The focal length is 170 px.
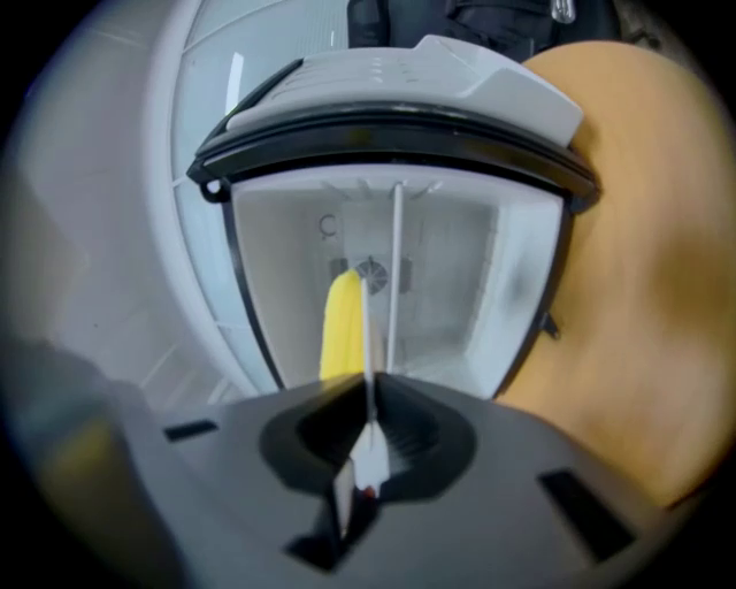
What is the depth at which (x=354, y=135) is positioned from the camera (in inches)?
4.21

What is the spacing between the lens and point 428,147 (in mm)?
113

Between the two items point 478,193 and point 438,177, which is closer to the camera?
point 438,177

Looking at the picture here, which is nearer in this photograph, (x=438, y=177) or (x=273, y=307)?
(x=438, y=177)

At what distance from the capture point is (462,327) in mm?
417

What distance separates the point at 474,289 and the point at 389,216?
0.25m

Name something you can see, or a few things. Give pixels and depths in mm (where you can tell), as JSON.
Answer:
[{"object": "plate", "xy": [368, 334]}, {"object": "corn", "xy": [342, 329], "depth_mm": 140}]

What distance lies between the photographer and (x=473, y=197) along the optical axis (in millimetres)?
214

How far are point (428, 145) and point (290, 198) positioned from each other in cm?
21.6

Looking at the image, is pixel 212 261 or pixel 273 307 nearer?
pixel 273 307

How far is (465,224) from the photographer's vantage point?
1.084 feet

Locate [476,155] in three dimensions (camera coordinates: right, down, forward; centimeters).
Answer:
(9.0, -11.4, 11.1)

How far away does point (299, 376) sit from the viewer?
0.31 metres

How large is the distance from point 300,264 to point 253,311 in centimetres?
14.2

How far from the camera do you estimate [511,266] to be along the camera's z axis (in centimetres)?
24.3

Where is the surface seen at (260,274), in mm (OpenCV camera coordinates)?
(-151, -22, 214)

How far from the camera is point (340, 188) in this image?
18.7 cm

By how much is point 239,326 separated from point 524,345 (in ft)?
5.16
